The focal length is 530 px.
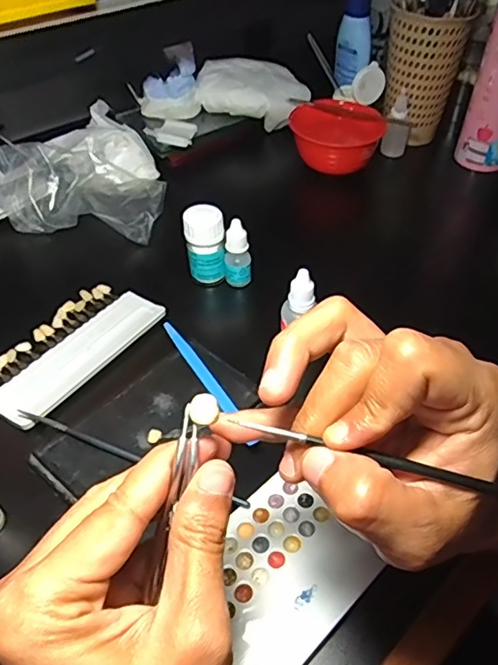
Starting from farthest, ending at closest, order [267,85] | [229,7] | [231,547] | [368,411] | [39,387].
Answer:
[229,7]
[267,85]
[39,387]
[231,547]
[368,411]

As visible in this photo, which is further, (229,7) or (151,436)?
(229,7)

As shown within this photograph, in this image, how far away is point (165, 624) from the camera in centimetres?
17.1

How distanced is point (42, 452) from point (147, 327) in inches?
5.36

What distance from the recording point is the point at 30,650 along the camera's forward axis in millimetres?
157

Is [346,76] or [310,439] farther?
[346,76]

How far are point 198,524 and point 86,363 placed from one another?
266 millimetres

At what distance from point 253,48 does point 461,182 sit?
1.141 ft

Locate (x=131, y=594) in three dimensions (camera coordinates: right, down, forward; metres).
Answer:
(-0.048, 0.110, 0.216)

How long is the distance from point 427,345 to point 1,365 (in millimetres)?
365

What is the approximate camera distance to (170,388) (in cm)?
40.4

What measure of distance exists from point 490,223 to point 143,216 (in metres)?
0.49

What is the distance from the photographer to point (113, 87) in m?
0.72

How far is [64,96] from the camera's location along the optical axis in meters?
0.72

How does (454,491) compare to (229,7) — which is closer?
(454,491)

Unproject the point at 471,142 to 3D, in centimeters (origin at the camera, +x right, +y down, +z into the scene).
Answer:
(26.7, -22.4, 63.4)

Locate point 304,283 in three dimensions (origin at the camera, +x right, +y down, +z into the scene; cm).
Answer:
(4.3, -3.5, 40.3)

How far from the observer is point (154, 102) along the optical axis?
26.32 inches

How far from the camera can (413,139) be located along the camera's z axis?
26.77 inches

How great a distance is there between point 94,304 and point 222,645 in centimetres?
36.5

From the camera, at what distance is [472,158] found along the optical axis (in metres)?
0.64

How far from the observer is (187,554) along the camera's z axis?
0.602ft

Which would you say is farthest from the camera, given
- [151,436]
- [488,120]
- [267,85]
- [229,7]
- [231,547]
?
[229,7]
